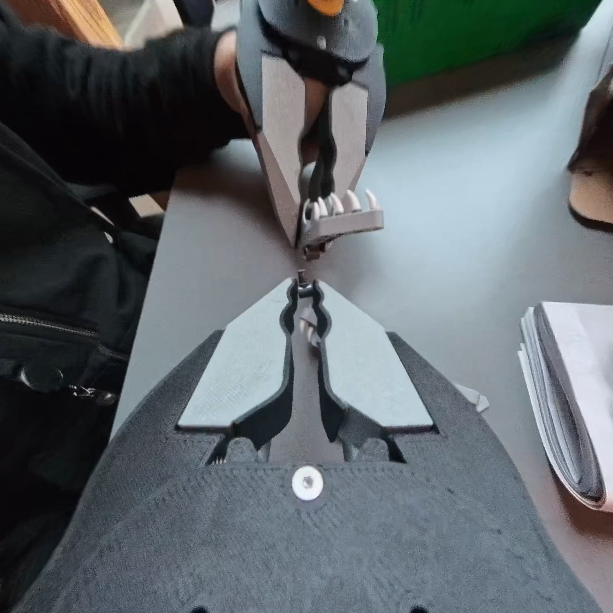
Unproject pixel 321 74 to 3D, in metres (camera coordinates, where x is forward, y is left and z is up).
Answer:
(0.161, -0.009, 0.145)

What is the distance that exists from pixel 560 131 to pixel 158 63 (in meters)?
0.358

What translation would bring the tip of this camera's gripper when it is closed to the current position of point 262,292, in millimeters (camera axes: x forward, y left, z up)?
(68, 37, -2)

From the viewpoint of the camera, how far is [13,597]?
0.852 feet

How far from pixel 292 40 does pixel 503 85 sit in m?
0.249

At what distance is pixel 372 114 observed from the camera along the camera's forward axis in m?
0.162

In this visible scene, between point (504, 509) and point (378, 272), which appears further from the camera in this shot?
point (378, 272)

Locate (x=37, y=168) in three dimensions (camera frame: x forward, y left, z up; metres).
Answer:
(0.235, 0.246, 0.126)

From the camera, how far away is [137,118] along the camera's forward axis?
10.03 inches

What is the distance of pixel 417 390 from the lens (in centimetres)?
7.3

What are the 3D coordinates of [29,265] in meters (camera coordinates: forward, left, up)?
(0.232, 0.249, 0.037)

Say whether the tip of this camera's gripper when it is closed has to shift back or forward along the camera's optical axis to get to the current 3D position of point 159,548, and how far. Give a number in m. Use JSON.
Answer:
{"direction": "back", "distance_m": 0.111}

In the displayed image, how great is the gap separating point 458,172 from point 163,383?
0.899 feet

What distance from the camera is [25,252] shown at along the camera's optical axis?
0.231m

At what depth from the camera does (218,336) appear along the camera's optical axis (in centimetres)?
9.3

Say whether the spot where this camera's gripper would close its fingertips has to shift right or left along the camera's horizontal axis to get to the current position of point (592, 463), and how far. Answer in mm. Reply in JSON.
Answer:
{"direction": "right", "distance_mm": 129}

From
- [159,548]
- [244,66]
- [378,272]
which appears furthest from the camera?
[378,272]

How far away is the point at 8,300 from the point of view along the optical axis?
21.6cm

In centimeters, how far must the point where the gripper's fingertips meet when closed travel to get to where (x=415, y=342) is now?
8.9

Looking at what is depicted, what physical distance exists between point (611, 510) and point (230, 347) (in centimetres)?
17.3

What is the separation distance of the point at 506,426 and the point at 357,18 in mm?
256

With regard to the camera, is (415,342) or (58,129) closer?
(415,342)

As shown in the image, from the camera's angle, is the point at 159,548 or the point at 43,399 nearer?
the point at 159,548

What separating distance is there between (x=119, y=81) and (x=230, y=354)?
1.022 feet

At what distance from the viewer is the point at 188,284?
9.50 inches

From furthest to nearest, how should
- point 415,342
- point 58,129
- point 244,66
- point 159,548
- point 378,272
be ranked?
1. point 58,129
2. point 378,272
3. point 415,342
4. point 244,66
5. point 159,548

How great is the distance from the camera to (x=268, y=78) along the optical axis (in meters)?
0.141
